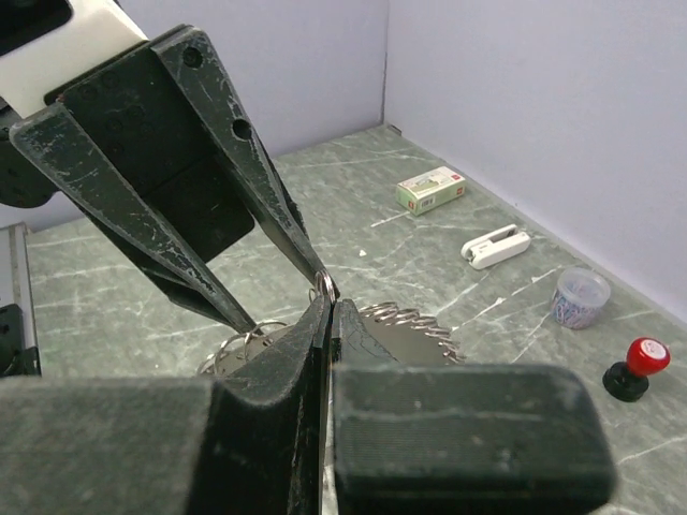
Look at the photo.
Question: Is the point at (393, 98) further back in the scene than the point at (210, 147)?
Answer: Yes

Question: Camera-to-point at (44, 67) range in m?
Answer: Maybe 0.152 m.

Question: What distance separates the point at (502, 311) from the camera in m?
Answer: It's 0.559 m away.

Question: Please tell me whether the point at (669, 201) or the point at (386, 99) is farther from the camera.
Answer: The point at (386, 99) is the farther one.

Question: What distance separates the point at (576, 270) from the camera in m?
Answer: Looks like 0.539 m.

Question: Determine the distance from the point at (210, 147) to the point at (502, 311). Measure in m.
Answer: I'd say 0.470 m.

